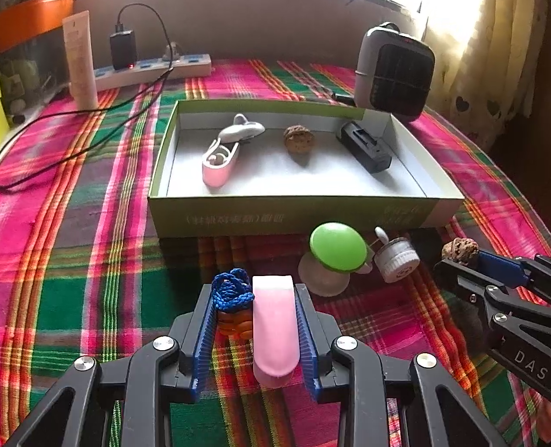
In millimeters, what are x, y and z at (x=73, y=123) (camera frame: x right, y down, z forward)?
(-259, -132, 258)

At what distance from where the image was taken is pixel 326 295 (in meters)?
0.155

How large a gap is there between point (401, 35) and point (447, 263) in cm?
30.7

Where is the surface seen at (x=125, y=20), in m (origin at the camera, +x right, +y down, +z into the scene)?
(-0.315, -0.448, 0.393)

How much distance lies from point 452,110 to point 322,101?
60.3 centimetres

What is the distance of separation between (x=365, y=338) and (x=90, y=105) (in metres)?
0.402

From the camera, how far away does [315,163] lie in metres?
0.242

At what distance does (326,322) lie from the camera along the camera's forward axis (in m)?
0.090

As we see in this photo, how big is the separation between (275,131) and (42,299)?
0.258 meters

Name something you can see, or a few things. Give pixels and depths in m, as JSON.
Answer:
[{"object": "green-lidded jar", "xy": [334, 251], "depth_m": 0.140}, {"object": "tube", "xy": [78, 58], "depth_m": 0.225}, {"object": "small white jar", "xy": [395, 258], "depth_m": 0.151}, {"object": "fan heater", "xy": [394, 71], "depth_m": 0.294}, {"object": "power strip", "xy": [153, 66], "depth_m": 0.353}, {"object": "green box", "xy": [297, 213], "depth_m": 0.164}]

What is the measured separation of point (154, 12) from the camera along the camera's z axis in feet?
1.331

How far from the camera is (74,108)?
29.2cm

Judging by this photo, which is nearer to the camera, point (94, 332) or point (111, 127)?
point (94, 332)

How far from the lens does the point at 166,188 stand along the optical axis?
0.186m

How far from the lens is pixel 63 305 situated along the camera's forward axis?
12.1 centimetres

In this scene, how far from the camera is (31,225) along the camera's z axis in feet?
0.497

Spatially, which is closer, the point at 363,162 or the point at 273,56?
the point at 363,162

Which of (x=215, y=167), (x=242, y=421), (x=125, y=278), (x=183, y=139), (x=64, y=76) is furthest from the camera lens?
(x=64, y=76)
